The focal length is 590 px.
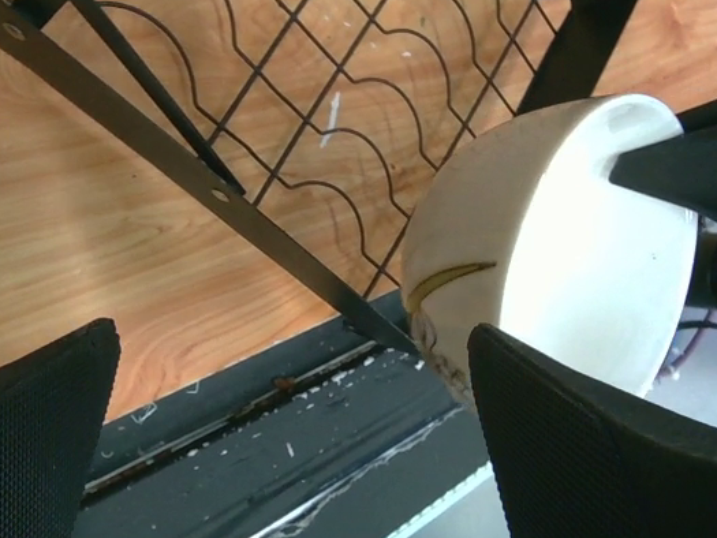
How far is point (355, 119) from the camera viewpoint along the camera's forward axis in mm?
345

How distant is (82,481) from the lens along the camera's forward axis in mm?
119

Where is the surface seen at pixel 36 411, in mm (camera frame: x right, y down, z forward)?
(-55, 25, 96)

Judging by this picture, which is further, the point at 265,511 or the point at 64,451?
the point at 265,511

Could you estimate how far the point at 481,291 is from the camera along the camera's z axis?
0.510 ft

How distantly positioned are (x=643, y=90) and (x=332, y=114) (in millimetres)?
329

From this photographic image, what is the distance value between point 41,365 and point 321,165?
24.8 cm

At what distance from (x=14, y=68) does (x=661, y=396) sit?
580 mm

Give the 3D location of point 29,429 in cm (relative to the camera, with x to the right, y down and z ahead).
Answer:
(-5.5, 2.7, 9.3)

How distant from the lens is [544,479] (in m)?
0.106

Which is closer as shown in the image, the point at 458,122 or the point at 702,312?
the point at 458,122

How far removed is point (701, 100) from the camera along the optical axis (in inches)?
23.23

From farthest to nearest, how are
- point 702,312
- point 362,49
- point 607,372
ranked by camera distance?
point 702,312, point 362,49, point 607,372

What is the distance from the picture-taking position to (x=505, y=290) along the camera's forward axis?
0.495 feet

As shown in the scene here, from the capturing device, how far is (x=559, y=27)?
420 millimetres

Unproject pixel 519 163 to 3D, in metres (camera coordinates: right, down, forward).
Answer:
(0.042, -0.028, 0.161)

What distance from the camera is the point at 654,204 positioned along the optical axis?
223 millimetres

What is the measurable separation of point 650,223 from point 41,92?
25.1cm

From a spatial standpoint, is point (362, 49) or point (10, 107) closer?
point (10, 107)

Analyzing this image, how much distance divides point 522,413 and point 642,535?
0.038m

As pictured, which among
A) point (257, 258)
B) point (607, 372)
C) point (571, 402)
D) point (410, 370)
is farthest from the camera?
point (410, 370)

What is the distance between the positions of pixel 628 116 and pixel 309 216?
0.183m

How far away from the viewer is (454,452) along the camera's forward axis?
416 millimetres
